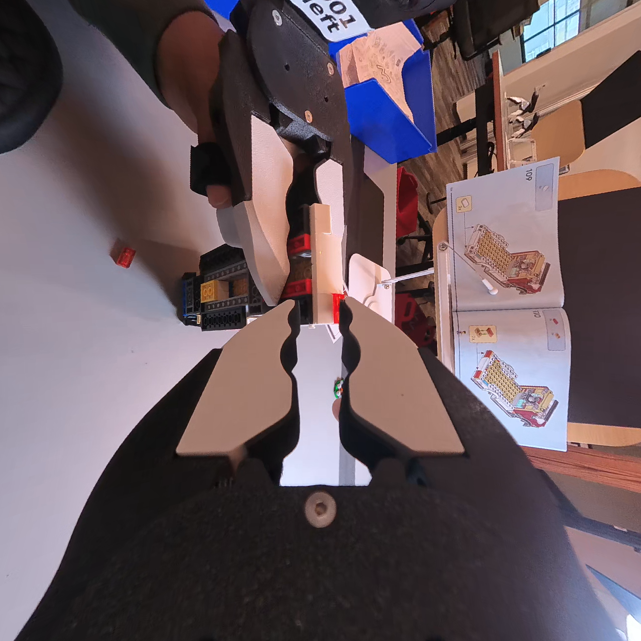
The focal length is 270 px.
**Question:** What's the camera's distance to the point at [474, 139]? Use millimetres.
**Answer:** 4434mm

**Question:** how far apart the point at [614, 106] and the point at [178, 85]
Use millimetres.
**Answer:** 2066mm

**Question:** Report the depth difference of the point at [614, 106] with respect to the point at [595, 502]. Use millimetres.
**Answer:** -1852mm

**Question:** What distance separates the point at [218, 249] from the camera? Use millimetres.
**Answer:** 213mm

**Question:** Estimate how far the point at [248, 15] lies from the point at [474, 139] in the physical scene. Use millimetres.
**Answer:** 5772mm

